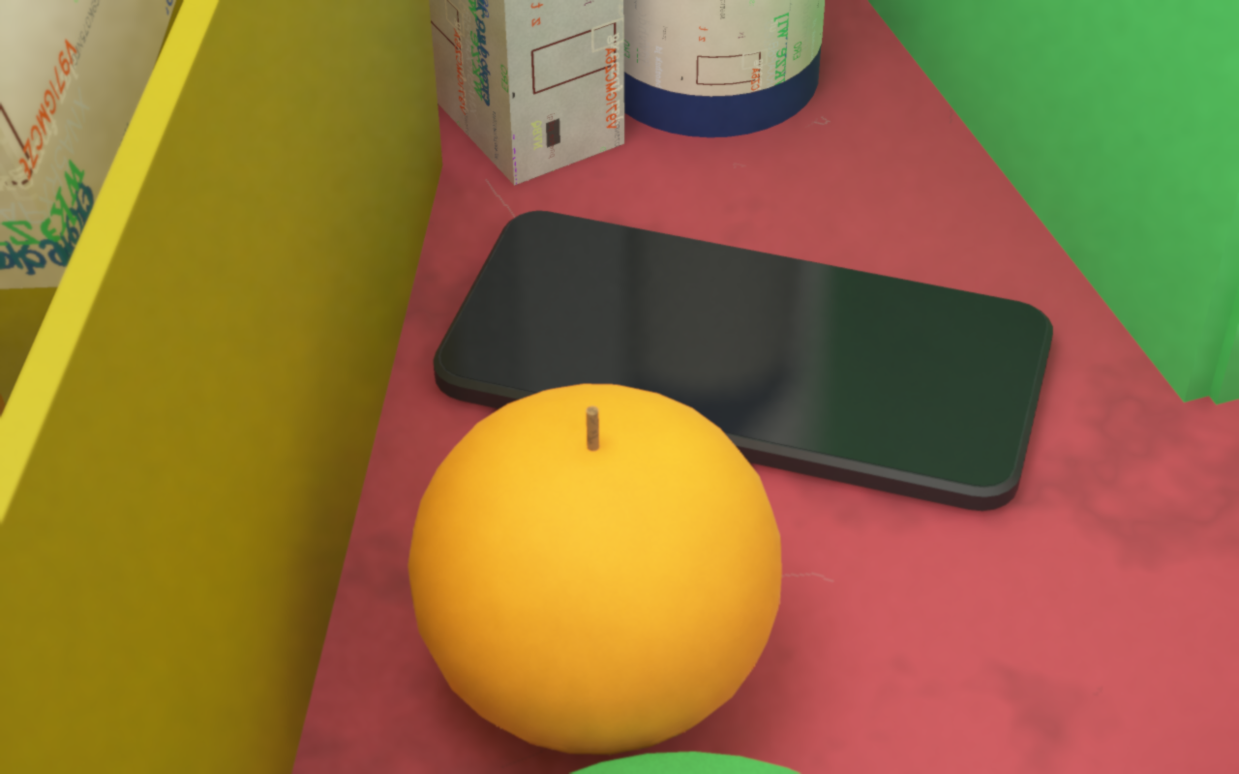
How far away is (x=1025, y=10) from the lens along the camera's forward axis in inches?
21.55

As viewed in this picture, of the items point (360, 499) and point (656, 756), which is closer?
point (656, 756)

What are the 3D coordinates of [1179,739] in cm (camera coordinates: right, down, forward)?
(12.1, 7.6, 44.0)

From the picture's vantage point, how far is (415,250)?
551 millimetres

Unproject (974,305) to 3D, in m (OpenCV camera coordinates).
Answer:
(0.092, -0.021, 0.530)

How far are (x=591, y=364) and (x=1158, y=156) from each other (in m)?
0.149

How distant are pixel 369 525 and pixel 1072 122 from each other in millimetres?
213

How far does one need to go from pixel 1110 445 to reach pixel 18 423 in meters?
0.309

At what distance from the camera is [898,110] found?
605mm

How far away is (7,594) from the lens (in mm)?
262

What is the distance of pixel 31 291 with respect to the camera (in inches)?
21.43

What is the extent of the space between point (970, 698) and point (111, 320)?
228mm

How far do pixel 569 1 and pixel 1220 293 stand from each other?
18.7 cm

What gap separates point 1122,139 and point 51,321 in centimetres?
31.2

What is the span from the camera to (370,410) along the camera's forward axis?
500mm

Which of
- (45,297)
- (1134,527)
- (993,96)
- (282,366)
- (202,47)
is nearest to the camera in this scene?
(202,47)

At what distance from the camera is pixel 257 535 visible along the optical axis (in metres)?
0.393

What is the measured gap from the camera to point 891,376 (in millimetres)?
511

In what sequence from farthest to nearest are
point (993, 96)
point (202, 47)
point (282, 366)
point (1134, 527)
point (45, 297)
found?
point (993, 96)
point (45, 297)
point (1134, 527)
point (282, 366)
point (202, 47)

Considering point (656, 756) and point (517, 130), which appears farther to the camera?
point (517, 130)

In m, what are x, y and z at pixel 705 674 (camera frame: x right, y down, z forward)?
(0.017, 0.057, 0.403)

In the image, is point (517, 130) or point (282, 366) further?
point (517, 130)

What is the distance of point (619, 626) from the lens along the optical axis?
1.285 feet
